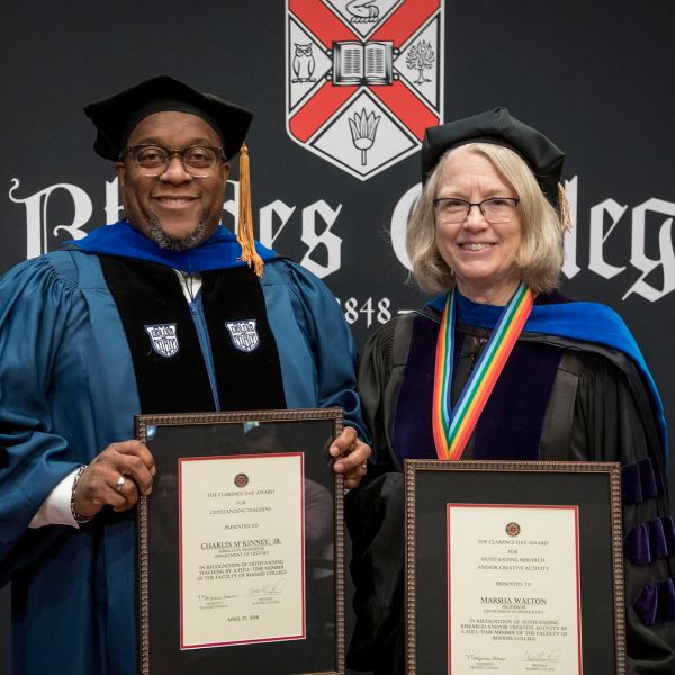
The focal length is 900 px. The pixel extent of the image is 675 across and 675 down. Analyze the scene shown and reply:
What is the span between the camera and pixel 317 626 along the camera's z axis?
1.98 metres

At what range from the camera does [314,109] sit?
10.9 ft

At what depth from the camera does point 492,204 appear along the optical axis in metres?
2.23

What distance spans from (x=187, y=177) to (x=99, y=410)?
65cm

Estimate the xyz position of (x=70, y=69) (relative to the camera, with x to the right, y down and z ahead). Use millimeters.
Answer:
(-966, -970, 3250)

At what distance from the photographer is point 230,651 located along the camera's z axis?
192 cm

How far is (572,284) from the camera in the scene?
3344mm

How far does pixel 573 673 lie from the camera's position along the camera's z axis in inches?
72.2

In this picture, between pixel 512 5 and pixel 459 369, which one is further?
pixel 512 5

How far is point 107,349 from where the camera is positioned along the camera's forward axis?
7.27 ft

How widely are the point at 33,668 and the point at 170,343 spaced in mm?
880

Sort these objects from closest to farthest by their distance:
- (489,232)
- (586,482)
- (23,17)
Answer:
(586,482) < (489,232) < (23,17)

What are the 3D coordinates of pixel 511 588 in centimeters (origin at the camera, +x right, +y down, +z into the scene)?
(36, 52, 184)

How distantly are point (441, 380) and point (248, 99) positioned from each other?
154 cm

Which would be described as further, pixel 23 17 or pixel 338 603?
pixel 23 17

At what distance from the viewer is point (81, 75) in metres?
3.26

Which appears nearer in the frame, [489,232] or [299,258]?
[489,232]

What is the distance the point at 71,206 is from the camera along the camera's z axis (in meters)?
3.29

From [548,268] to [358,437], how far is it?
2.10 ft

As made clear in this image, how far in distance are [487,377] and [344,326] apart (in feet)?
1.74

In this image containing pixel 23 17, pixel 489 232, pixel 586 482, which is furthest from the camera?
pixel 23 17

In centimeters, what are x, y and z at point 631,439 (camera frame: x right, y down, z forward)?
(68, 24, 209)

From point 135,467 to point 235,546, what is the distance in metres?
0.27
